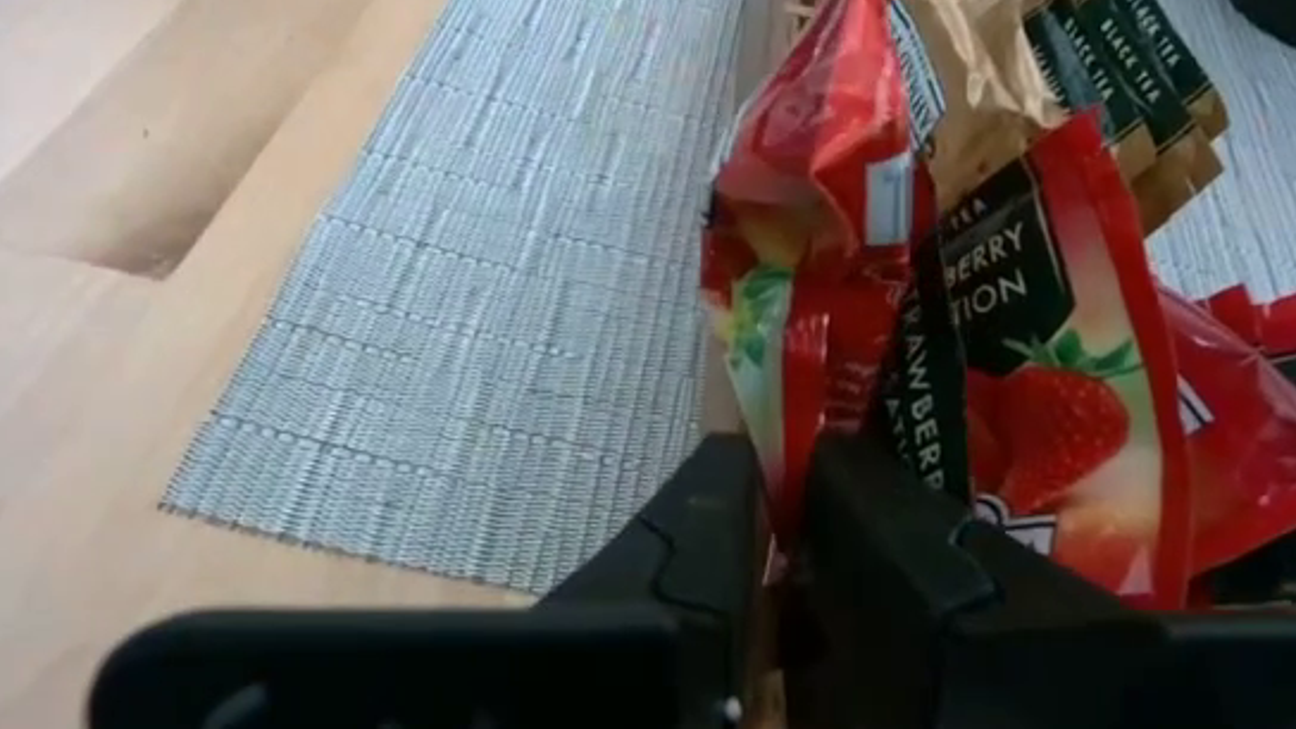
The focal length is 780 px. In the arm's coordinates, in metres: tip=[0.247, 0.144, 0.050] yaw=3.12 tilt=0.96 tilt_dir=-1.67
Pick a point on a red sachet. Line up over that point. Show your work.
Red sachet: at (808, 196)
Spot straight below the gripper: (778, 450)
Offset right in the picture ≈ 0.000 m
Offset up in the picture ≈ 0.023 m
Picture right, in the arm's axes = (cos(yaw), sin(yaw)) = (cos(3.12), sin(3.12)) = (-1.000, 0.022)
Picture up, in the arm's axes = (-sin(yaw), cos(yaw)) = (-0.022, -1.000)
Move = offset right × picture right + offset up × picture up = 0.000 × (-1.000, 0.022) + 0.023 × (-0.022, -1.000) = (-0.001, -0.023) m
New position = tip + move = (0.247, 0.144) + (-0.001, -0.023) = (0.246, 0.121) m
Length of the move = √((-0.001)² + (-0.023)²) = 0.023 m
Already lined up (within 0.02 m)? 0.023 ≥ 0.02, so no
